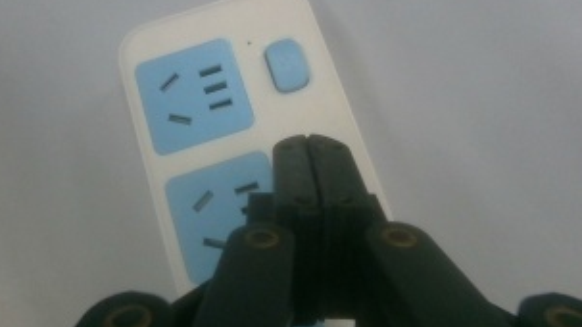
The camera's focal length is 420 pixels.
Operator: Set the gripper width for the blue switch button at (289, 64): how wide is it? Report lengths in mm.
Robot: 13 millimeters
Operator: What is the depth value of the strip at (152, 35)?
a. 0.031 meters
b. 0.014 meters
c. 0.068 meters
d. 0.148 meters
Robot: d.
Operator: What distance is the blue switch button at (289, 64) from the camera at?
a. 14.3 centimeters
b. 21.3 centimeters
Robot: a.
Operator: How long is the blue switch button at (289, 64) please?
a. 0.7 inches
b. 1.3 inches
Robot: a.
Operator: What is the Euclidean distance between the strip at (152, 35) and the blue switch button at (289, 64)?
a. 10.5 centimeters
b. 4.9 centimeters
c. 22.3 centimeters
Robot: b.
